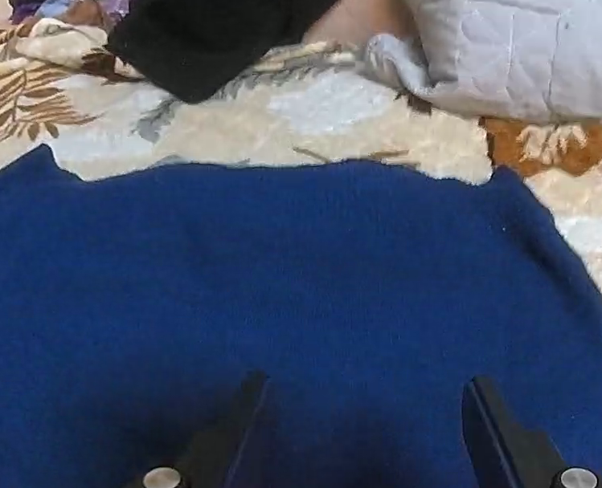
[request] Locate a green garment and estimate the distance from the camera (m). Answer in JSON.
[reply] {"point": null, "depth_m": null}
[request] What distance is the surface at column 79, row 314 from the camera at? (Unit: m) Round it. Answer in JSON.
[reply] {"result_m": 0.22}
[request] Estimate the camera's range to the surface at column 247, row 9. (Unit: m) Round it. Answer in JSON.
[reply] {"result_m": 0.45}
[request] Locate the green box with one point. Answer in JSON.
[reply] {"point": null}
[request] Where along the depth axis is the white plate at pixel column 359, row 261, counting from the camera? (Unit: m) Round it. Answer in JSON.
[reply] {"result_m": null}
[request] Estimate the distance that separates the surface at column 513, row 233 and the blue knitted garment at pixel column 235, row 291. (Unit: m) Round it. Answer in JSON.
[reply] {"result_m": 0.15}
